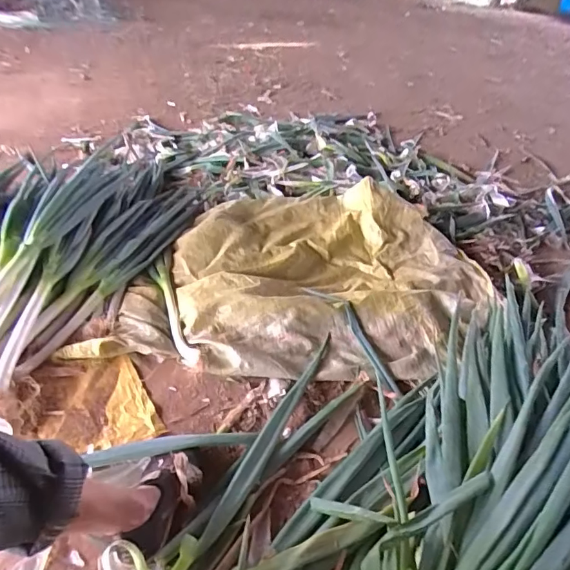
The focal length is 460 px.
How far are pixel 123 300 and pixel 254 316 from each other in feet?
1.103

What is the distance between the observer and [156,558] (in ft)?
2.193

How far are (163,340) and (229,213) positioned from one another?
54.4cm

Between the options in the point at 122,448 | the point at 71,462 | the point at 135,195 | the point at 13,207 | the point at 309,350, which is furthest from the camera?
the point at 135,195

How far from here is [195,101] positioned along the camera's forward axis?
2.470 meters

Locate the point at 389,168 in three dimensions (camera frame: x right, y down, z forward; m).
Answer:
(0.397, -0.443, 1.815)

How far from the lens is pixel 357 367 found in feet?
3.423

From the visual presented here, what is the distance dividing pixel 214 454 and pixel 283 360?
0.273m

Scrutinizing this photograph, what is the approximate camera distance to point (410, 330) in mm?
1123

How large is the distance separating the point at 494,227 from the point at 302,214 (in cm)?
63.4

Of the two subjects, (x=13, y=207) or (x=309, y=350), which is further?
(x=13, y=207)

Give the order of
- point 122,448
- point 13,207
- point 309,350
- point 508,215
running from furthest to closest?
1. point 508,215
2. point 13,207
3. point 309,350
4. point 122,448

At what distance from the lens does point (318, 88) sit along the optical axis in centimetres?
275.1

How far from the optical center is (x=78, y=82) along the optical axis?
2.426 metres

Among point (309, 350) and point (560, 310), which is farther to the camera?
point (560, 310)

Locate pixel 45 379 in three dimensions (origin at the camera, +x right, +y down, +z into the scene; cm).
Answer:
(-50.0, 19.7, 94.1)

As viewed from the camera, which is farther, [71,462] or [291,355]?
[291,355]

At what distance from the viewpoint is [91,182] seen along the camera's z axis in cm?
131.3

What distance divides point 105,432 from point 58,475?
1.245ft

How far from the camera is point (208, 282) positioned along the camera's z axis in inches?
46.08

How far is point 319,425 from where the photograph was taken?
0.917 meters

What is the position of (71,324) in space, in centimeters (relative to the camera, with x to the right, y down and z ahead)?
(-49.4, 9.2, 105.3)

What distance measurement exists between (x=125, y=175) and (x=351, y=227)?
721 mm
